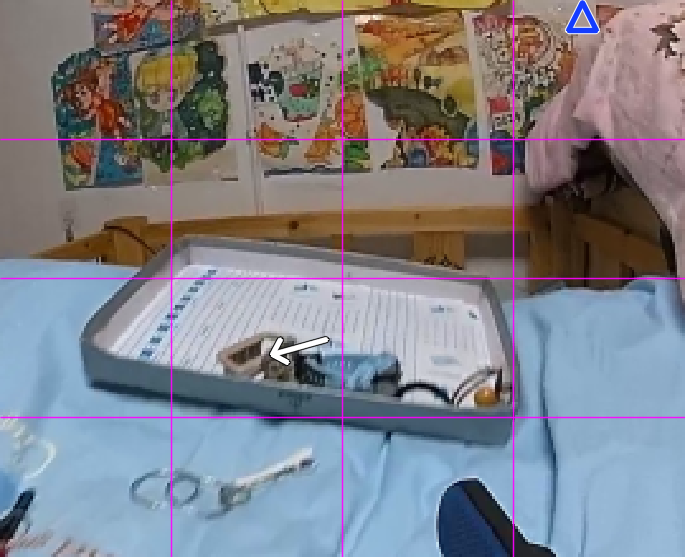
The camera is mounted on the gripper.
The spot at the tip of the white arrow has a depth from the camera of 40.8 centimetres.
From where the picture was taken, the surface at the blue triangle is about 113.7 centimetres away.
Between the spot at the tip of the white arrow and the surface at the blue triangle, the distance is 118.4 centimetres.
